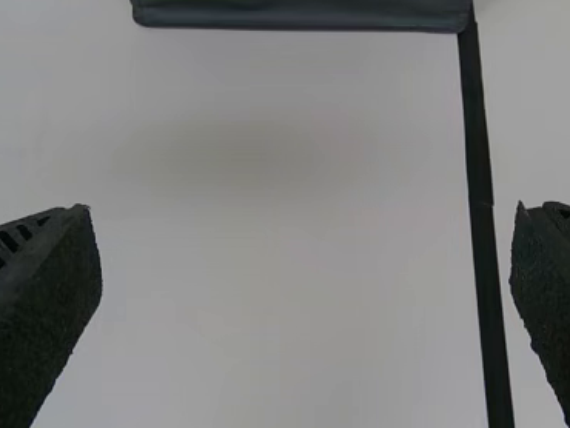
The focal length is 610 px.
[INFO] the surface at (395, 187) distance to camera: 19 inches
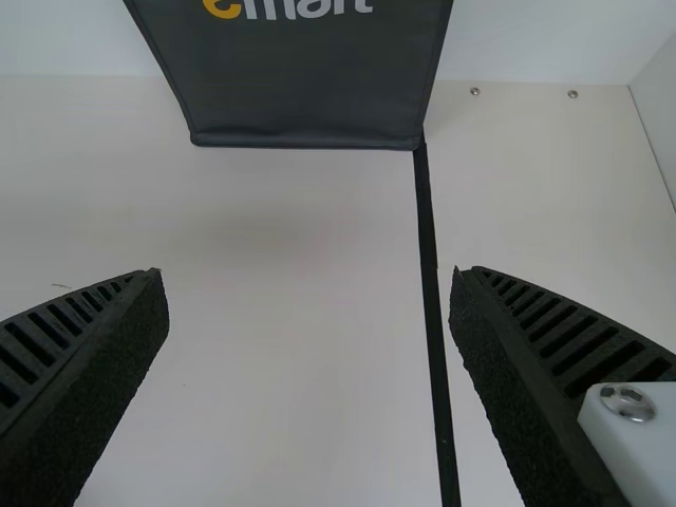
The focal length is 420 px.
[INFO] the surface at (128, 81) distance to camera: 23 inches
